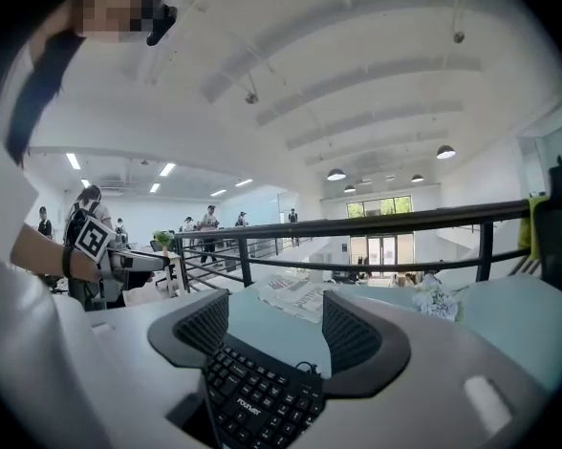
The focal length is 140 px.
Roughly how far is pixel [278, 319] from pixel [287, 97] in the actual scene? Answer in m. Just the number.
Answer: 3.68
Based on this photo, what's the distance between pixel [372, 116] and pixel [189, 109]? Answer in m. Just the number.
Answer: 4.29
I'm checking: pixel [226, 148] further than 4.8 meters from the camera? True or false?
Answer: False.
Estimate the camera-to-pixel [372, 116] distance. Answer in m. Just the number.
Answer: 2.89
